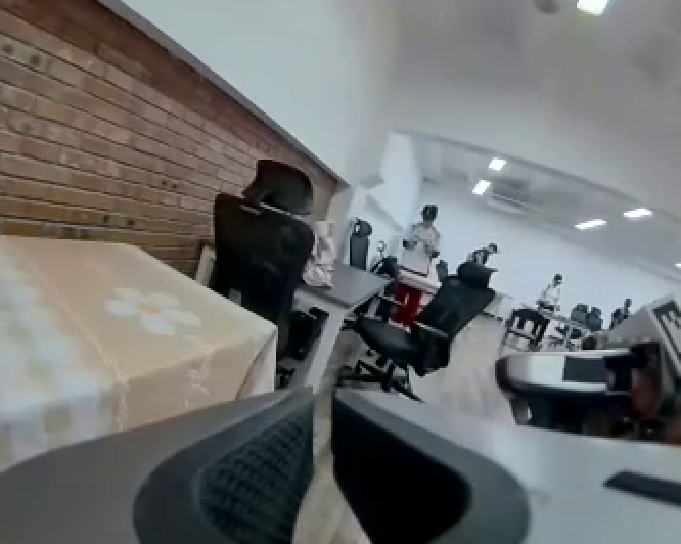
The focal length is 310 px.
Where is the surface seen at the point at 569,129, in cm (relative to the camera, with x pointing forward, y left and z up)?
(232.5, -215.6, 126.5)

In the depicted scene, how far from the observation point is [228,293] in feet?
4.284

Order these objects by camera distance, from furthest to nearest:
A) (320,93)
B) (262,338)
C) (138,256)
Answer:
(320,93) > (138,256) > (262,338)

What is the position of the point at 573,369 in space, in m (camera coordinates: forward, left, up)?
(0.199, -0.173, -0.076)

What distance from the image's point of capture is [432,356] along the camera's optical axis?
6.249 feet

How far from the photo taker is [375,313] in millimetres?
2457

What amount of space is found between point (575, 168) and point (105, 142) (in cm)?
335.5

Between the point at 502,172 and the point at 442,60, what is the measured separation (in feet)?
7.915

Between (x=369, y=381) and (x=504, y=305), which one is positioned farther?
(x=504, y=305)

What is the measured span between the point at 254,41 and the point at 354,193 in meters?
1.959

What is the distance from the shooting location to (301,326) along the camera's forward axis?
4.793 feet

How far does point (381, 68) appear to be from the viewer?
2454mm

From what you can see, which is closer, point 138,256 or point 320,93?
point 138,256

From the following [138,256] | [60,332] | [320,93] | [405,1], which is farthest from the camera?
[405,1]

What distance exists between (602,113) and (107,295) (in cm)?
372.4

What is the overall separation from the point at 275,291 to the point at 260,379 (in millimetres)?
566

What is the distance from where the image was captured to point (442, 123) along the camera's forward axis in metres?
2.660

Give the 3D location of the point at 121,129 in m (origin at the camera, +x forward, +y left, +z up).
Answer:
(0.845, 0.750, 0.472)

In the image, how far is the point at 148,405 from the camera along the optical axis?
39.9cm

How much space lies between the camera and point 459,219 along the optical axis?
519.0 cm

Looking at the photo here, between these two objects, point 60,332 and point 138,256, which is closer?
point 60,332

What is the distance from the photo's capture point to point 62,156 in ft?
2.276

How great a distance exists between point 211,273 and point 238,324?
91.8 centimetres
